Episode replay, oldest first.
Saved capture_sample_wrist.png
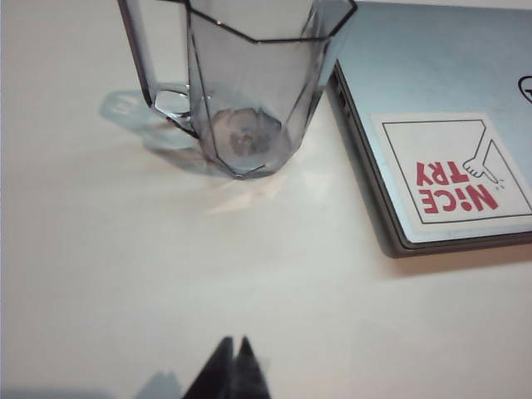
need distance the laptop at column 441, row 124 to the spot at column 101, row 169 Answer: Straight line: 223 mm.
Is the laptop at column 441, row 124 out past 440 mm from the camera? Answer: No.
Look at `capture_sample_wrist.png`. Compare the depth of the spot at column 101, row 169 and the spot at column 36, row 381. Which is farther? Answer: The spot at column 101, row 169 is deeper.
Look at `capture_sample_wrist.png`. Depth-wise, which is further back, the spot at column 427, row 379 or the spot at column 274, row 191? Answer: Farther: the spot at column 274, row 191
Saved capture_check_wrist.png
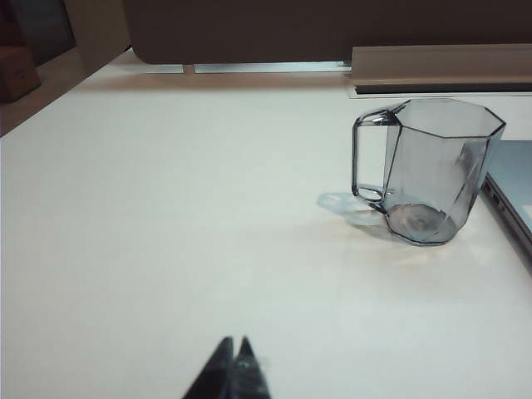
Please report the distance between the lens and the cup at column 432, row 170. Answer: Roughly 278 mm from the viewpoint.
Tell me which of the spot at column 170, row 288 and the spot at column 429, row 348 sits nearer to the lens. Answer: The spot at column 429, row 348.
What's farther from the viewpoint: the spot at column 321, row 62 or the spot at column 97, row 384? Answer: the spot at column 321, row 62
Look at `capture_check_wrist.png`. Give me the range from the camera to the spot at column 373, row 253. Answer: 315 mm from the camera.
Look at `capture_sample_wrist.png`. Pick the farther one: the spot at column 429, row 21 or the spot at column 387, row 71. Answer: The spot at column 429, row 21 sits farther back.
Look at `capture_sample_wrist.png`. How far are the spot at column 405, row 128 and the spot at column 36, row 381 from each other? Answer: Somewhere around 247 mm.
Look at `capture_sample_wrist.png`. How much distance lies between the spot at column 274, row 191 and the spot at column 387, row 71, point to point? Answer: They're about 132 mm apart.
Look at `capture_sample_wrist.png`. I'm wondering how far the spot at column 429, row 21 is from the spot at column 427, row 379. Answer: About 285 mm apart.
